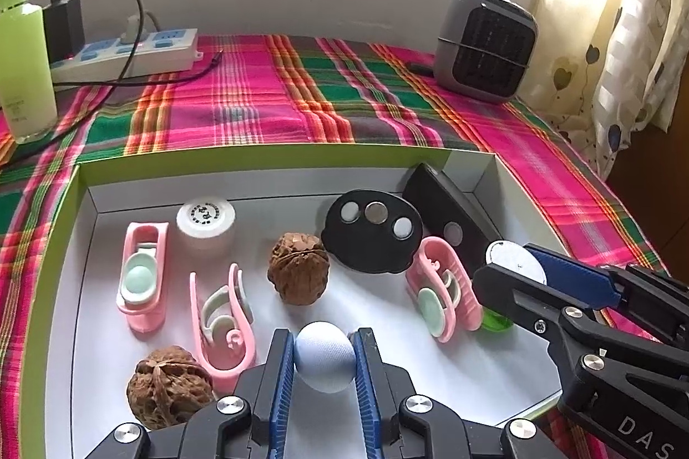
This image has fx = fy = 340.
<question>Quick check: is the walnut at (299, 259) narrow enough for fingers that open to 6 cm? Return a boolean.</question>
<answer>true</answer>
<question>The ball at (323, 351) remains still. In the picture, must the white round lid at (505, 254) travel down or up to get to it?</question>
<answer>down</answer>
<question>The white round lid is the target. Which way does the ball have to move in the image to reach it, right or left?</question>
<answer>right</answer>
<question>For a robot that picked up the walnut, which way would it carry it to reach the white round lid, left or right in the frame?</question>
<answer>right</answer>
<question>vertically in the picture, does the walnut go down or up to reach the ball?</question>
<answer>down</answer>
